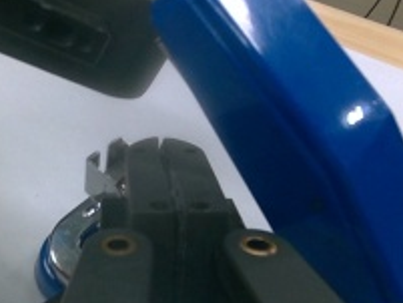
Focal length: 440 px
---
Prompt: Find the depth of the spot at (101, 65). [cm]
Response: 8.8

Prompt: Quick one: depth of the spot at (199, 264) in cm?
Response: 7.3

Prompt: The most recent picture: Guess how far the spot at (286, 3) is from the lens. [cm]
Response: 8.6

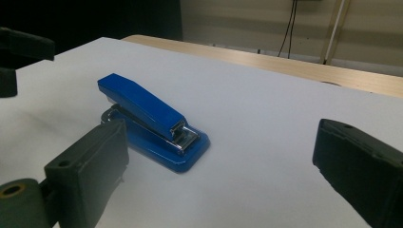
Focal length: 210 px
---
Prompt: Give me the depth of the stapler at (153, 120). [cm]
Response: 19.3

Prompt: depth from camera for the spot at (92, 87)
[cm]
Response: 33.6

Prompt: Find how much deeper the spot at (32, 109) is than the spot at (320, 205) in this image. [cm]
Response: 14.9

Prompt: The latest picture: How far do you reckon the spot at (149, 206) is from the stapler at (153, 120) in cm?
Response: 7.4

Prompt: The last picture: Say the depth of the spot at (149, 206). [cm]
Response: 16.7

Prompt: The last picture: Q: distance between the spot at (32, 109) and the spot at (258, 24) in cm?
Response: 132.4

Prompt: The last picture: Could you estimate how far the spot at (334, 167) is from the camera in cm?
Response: 8.1

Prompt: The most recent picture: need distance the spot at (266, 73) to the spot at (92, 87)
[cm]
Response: 27.9

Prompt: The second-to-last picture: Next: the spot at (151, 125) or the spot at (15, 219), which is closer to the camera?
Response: spot at (15, 219)

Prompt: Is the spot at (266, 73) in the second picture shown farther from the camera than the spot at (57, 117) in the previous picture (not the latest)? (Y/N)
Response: Y

